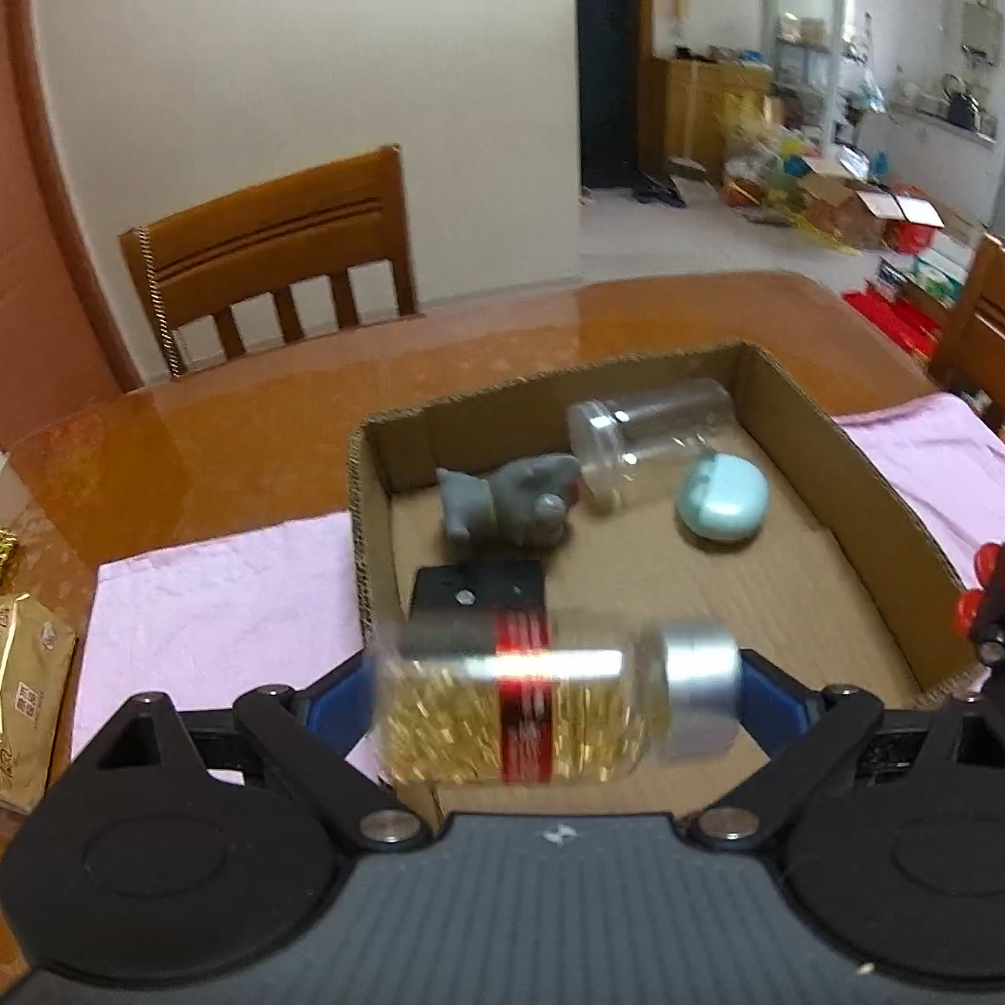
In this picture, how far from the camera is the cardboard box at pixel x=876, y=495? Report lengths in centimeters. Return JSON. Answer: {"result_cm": 25.8}
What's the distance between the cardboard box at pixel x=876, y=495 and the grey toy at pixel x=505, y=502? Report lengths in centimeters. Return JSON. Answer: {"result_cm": 18.6}
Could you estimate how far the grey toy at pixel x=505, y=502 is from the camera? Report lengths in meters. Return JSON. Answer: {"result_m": 0.278}
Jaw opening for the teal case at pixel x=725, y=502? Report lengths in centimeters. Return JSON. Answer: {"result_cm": 5.0}
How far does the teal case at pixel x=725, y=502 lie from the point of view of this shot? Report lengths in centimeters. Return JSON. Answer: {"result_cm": 30.0}
